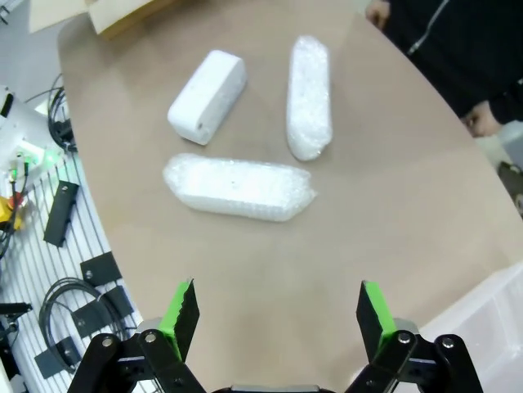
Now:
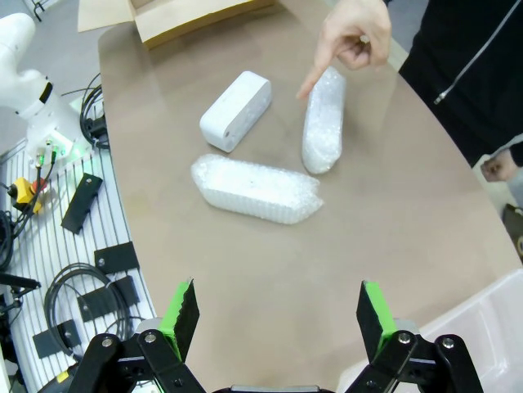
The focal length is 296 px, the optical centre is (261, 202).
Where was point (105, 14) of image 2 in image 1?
[58, 9]
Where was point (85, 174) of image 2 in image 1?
[60, 182]
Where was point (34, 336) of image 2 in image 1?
[36, 357]
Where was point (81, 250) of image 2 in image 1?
[67, 264]
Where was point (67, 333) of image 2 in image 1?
[67, 351]
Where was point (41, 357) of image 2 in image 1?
[46, 377]
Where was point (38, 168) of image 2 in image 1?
[12, 182]
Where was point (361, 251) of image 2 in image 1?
[362, 242]
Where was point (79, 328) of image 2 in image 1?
[78, 345]
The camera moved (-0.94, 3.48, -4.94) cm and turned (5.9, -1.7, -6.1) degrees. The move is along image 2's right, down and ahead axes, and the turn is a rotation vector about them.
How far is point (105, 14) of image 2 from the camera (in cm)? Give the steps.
Same point in image 1: (58, 9)
Lens distortion: too large to triangulate
Depth by eye ≈ 51.5 cm
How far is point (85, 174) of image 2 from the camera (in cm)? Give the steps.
Same point in image 1: (60, 182)
Lens distortion: too large to triangulate
Depth by eye ≈ 65.3 cm
